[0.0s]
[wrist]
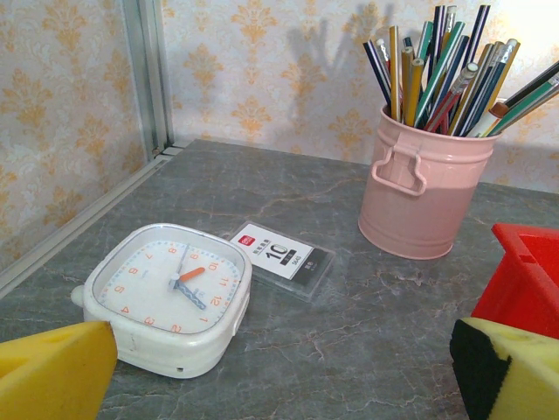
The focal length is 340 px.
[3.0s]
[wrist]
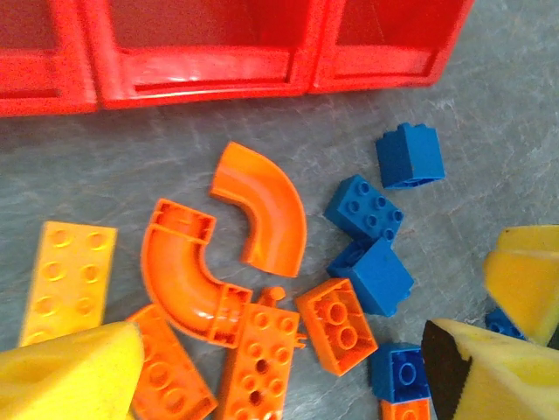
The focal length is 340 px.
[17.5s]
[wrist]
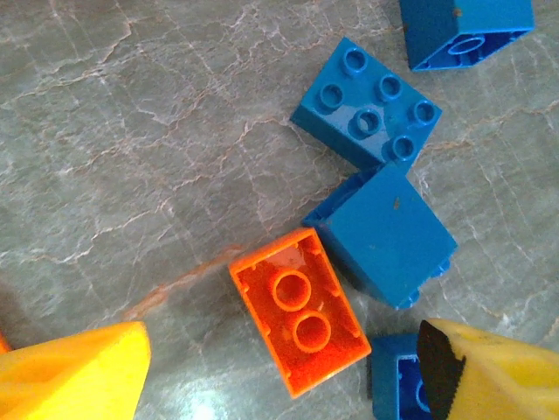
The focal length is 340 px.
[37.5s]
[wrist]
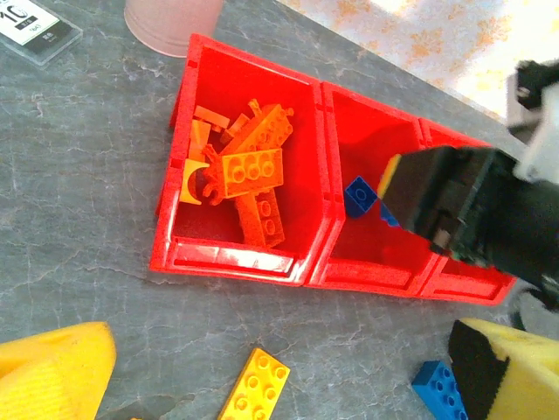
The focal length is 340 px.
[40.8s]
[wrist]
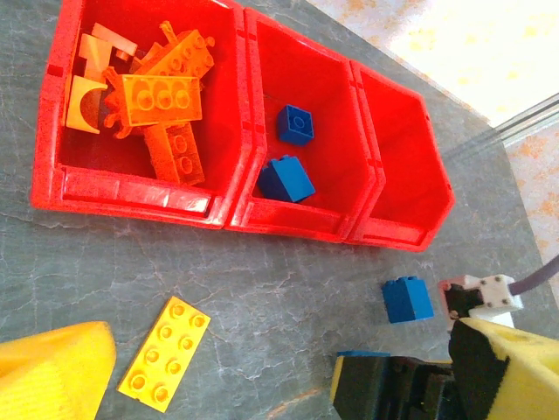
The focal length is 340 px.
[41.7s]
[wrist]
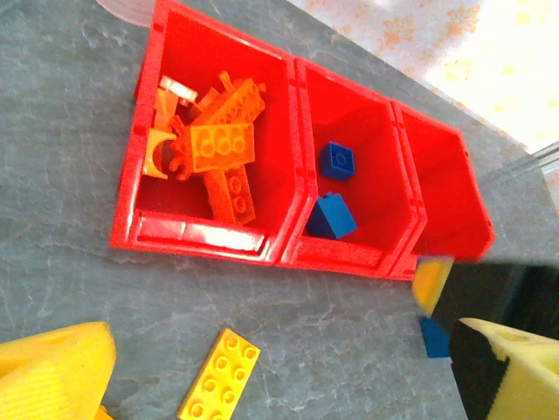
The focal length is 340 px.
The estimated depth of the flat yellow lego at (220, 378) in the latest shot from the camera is 23.8 centimeters.
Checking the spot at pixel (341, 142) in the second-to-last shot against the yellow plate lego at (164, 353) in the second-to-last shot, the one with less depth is the yellow plate lego at (164, 353) in the second-to-last shot.
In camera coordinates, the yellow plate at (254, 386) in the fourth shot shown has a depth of 24.9 centimeters.
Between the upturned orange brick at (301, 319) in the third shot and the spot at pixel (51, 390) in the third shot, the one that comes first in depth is the spot at pixel (51, 390) in the third shot.
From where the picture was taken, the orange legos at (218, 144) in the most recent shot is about 26.1 centimeters away.
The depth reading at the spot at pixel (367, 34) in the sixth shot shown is 55.1 centimeters.
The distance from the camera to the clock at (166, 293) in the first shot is 21.2 centimeters.
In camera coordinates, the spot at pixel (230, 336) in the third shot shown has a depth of 13.3 centimeters.
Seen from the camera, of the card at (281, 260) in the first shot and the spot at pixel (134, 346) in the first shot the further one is the card at (281, 260) in the first shot.
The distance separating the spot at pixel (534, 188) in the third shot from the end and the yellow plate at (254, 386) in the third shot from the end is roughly 22.0 centimeters.
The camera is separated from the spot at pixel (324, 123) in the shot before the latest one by 35.2 centimeters.
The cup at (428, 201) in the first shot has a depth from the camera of 27.2 centimeters.
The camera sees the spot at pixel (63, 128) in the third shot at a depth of 12.6 centimeters.
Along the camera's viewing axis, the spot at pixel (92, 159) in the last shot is 26.0 centimeters out.
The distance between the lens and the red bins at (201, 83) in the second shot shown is 18.4 centimeters.
